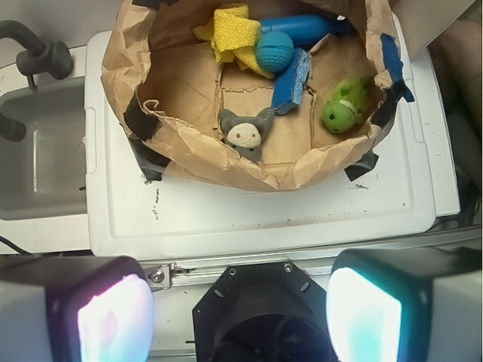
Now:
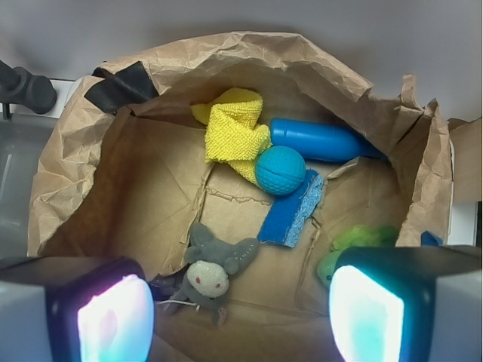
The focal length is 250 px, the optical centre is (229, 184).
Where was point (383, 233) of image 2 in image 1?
[362, 80]
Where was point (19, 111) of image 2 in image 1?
[42, 82]
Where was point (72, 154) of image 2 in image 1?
[130, 47]
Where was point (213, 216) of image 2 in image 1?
[232, 106]
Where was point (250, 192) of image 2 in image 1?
[256, 82]
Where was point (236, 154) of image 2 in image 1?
[241, 42]
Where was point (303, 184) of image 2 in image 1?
[294, 57]
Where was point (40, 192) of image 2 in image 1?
[115, 74]
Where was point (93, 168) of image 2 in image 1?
[148, 54]
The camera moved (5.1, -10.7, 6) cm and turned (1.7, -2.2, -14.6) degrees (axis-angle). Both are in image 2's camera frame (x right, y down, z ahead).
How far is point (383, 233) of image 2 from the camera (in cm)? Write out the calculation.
Same point in image 1: (362, 80)
Lens distortion: too large to triangulate
Depth ≈ 20.3 cm
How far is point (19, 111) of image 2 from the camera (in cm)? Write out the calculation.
Same point in image 1: (42, 82)
Lens distortion: too large to triangulate
Depth ≈ 28.5 cm
